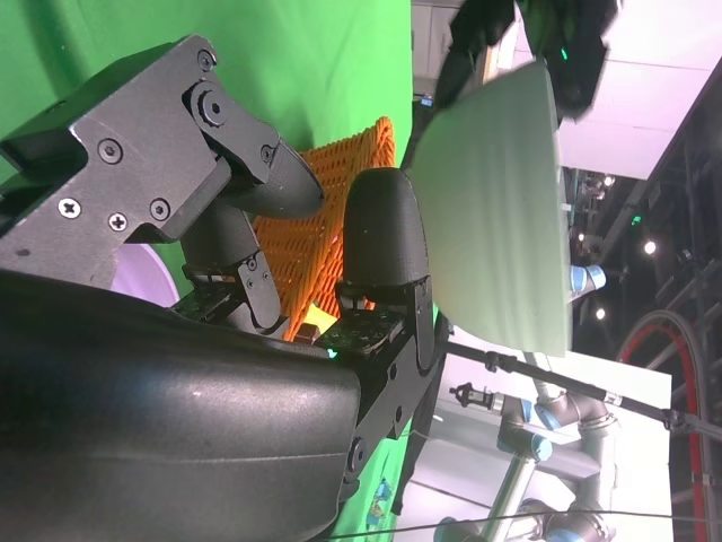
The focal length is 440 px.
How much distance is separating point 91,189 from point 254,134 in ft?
0.154

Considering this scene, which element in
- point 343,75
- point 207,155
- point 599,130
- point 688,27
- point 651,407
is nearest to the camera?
point 207,155

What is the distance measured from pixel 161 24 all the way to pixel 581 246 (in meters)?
5.938

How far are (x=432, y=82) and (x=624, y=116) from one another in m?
1.030

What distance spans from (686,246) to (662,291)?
2.008 feet

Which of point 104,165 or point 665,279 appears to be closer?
point 104,165

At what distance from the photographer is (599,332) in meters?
5.134

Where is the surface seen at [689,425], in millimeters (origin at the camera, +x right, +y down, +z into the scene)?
(600, 288, 802)

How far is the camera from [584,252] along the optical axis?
214.69 inches

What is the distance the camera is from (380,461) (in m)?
0.847

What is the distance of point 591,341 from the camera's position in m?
5.115

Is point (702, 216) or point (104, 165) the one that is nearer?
point (104, 165)

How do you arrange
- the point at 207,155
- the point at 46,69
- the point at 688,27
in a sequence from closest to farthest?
1. the point at 207,155
2. the point at 46,69
3. the point at 688,27

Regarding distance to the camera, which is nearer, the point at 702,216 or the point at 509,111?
the point at 509,111

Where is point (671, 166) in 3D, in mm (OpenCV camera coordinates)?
(3238, -1094, 4590)

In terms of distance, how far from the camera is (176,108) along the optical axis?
9.9 centimetres

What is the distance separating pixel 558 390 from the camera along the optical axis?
1577mm

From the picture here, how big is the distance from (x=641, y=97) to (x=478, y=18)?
2.350m

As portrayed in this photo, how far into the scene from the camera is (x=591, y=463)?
4.845ft

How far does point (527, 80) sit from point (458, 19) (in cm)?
7.5

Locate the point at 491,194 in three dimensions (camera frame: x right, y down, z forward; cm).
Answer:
(6.9, -4.2, 24.3)

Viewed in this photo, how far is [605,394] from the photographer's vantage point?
83.6cm

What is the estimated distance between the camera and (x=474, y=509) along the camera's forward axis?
5.443 ft
